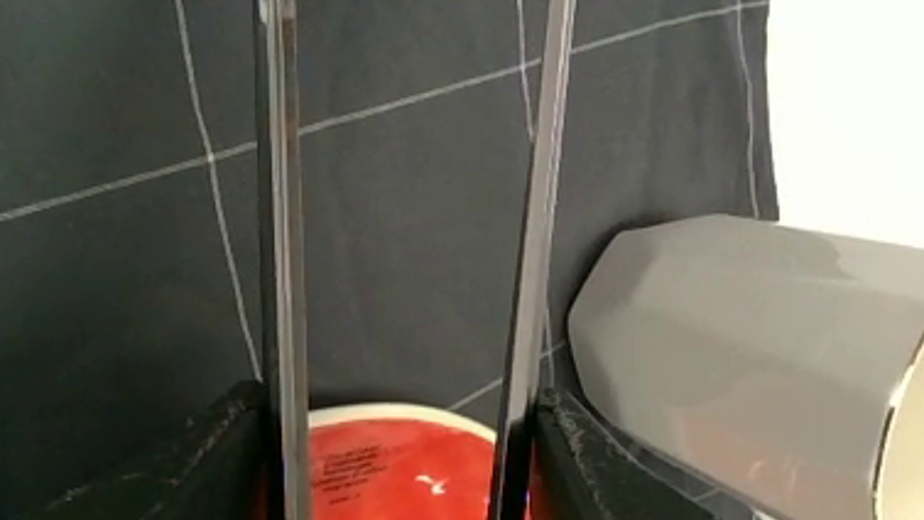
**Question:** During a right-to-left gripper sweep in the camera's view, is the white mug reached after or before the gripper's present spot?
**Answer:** Before.

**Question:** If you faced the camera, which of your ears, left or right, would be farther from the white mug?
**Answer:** Right.

